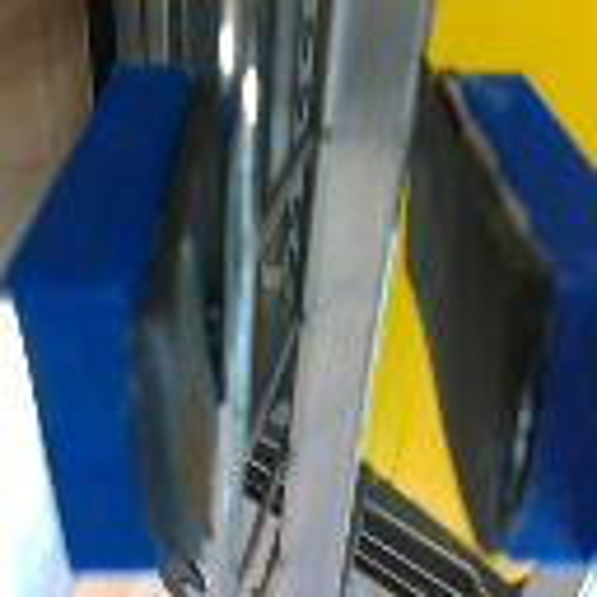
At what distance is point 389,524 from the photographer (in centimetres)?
27.3

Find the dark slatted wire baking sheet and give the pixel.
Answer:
(412, 543)

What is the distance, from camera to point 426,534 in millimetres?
268
